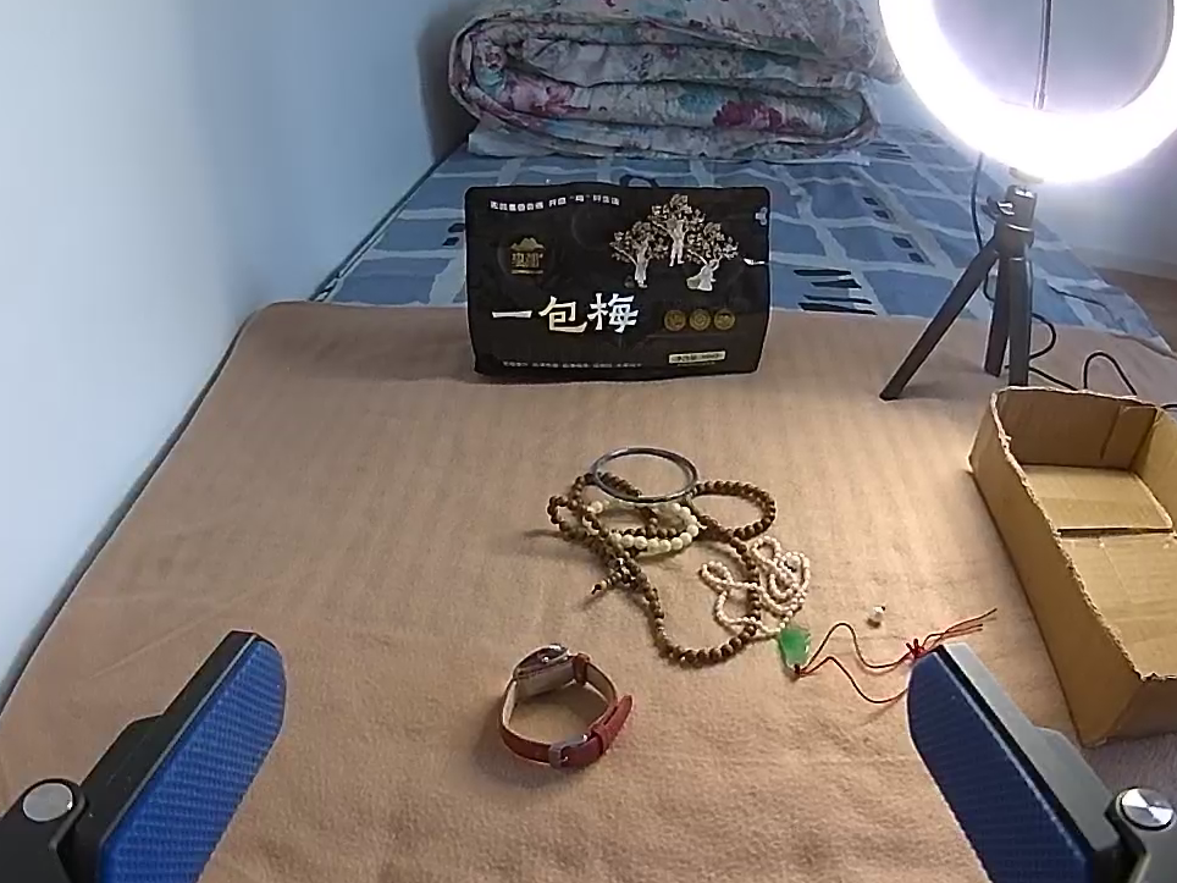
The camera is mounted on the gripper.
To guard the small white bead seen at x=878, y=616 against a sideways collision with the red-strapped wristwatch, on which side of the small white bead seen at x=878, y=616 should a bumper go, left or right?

left

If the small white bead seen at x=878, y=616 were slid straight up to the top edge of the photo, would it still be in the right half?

yes

